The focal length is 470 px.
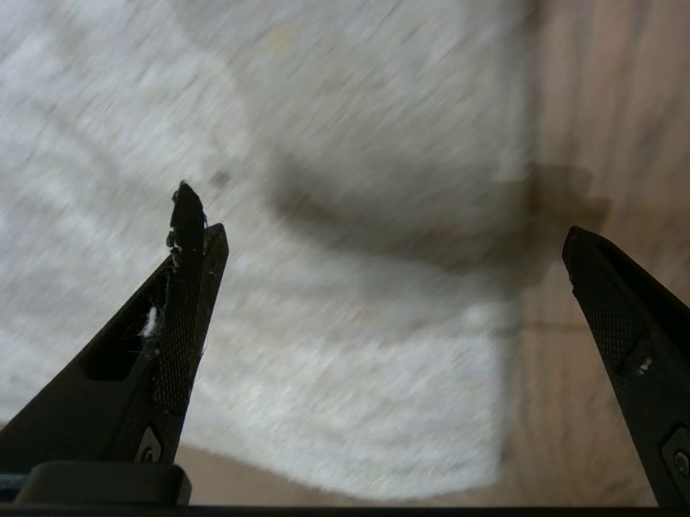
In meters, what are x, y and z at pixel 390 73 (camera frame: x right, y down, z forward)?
(0.011, -0.043, 0.107)

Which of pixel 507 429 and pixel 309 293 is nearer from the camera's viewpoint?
pixel 309 293

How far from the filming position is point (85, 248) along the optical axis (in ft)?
0.598

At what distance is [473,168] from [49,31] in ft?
0.368

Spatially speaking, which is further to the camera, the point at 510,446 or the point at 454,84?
the point at 510,446

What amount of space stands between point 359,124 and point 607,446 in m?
0.237

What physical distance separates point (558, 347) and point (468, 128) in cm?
11.4

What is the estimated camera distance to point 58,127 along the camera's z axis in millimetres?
138

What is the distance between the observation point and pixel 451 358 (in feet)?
0.660

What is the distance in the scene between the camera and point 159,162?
0.141 meters

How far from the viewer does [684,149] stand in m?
0.120

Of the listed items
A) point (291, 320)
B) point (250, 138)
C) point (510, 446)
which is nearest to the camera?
point (250, 138)

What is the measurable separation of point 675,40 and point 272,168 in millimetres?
103

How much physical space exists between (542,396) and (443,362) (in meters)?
0.061

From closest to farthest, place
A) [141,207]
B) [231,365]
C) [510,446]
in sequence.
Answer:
[141,207] → [231,365] → [510,446]

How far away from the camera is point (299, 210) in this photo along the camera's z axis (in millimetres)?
146

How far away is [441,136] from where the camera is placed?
0.393ft

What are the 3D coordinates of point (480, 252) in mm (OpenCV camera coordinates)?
(45, -2, 152)

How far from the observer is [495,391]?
0.730 feet

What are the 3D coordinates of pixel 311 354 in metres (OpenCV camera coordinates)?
(-0.015, 0.044, 0.212)

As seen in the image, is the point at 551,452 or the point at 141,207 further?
the point at 551,452

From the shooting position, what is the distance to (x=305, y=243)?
0.515 feet

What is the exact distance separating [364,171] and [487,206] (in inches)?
1.55
